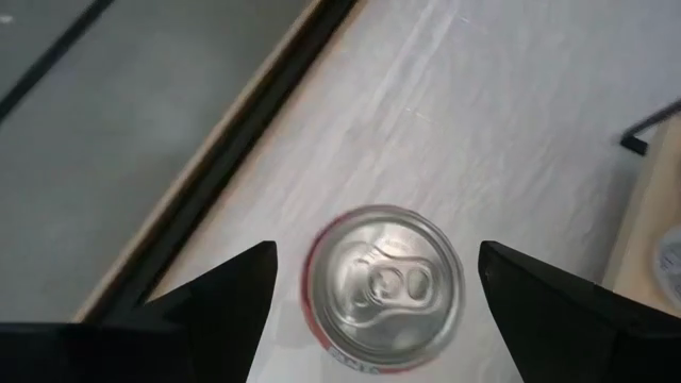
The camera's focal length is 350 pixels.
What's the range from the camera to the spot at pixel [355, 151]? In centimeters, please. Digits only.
26.7
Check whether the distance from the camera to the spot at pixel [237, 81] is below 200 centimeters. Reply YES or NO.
YES
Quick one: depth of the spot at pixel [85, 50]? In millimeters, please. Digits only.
1346
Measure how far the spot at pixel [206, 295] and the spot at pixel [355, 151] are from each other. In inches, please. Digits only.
8.2
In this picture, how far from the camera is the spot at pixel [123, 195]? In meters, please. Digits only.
1.174
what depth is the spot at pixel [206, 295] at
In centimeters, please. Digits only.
6.8
